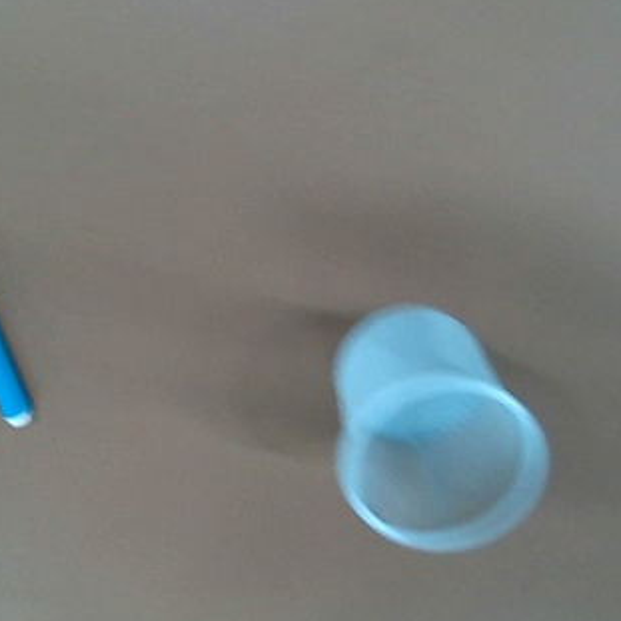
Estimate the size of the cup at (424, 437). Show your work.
Actual size ≈ 13.4 cm
Opposite edges: (348, 334), (498, 537)
Apparent size = √((498 − 348)² + (537 − 334)²) = 252 px
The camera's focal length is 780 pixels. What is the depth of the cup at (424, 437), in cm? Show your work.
Distance from the camera = focal length × actual size / apparent size = 780 × 13.4 / 252 = 41.5 cm
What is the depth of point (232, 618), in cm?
52.0
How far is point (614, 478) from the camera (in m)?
0.466
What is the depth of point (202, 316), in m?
0.423
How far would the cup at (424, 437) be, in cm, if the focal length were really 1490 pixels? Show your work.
Distance from the camera = focal length × actual size / apparent size = 1490 × 13.4 / 252 = 79.2 cm
